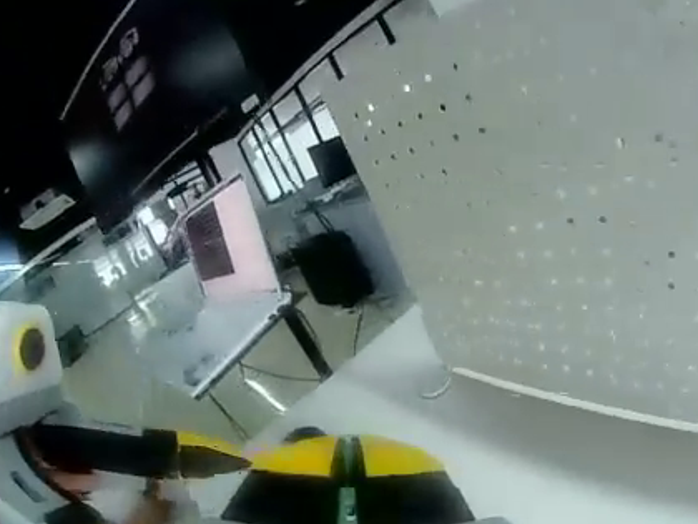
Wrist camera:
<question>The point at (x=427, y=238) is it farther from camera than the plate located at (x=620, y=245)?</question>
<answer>Yes.</answer>
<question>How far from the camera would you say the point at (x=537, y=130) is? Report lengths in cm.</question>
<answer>20</answer>
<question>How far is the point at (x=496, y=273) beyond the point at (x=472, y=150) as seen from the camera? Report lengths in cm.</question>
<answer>5</answer>
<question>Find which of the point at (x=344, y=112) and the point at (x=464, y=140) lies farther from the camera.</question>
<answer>point at (x=344, y=112)</answer>
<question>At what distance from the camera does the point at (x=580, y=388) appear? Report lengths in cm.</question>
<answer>28</answer>
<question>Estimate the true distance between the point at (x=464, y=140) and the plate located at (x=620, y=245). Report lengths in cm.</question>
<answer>14</answer>
